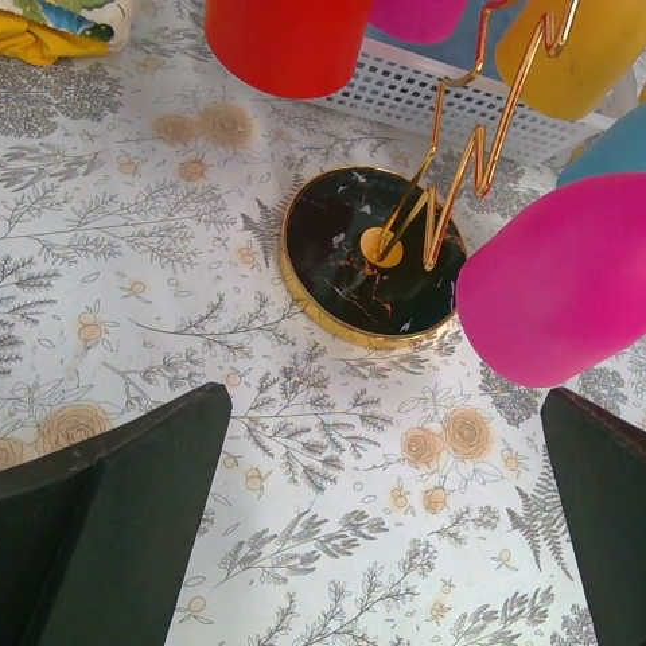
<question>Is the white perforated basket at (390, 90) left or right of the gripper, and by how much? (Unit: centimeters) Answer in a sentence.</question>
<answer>Seen from the wrist camera, the white perforated basket at (390, 90) is offset from the fingertips by 0.4 cm to the right.</answer>
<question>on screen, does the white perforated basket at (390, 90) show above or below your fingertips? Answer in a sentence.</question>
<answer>The white perforated basket at (390, 90) appears above the fingertips in the photo.</answer>
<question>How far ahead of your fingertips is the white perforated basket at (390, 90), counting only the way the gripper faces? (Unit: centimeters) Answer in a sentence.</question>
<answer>Moving straight along its axis, the tool tip reaches the level of the white perforated basket at (390, 90) after 34.7 cm.</answer>
